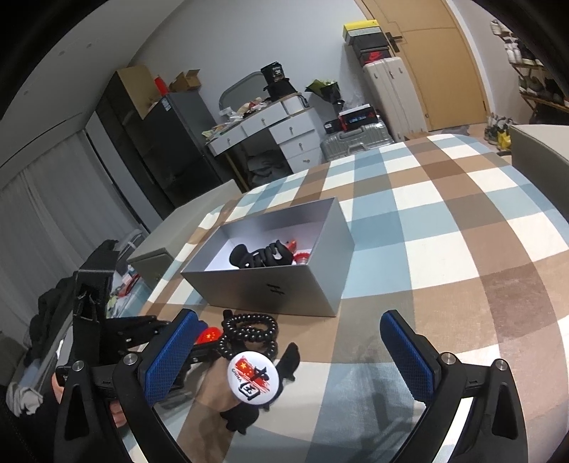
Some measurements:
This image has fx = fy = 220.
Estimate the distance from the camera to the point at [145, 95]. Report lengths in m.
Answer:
About 1.64 meters
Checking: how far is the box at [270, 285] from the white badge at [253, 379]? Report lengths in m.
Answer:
About 0.08 meters
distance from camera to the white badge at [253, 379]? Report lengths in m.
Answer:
About 0.14 meters
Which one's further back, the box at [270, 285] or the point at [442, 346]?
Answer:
The box at [270, 285]
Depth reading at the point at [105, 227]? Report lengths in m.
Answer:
About 2.31 meters
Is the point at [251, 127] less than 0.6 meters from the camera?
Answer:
No
